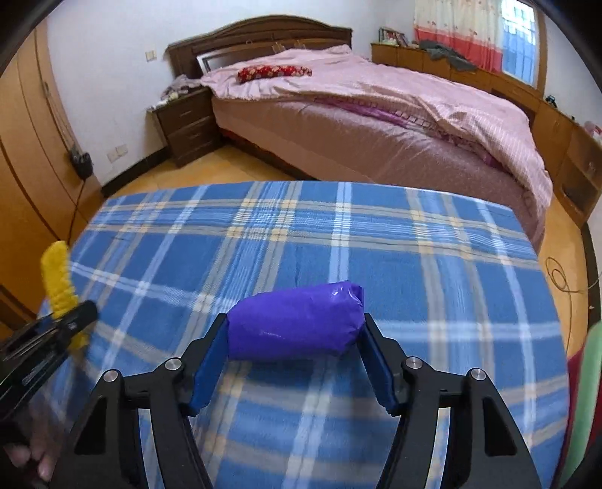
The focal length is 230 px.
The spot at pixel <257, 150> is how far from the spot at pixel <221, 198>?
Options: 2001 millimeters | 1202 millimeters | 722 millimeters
1202 millimeters

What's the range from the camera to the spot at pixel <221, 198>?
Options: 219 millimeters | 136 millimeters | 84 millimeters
219 millimeters

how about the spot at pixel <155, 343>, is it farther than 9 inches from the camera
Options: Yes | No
No

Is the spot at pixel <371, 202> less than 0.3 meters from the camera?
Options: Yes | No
Yes

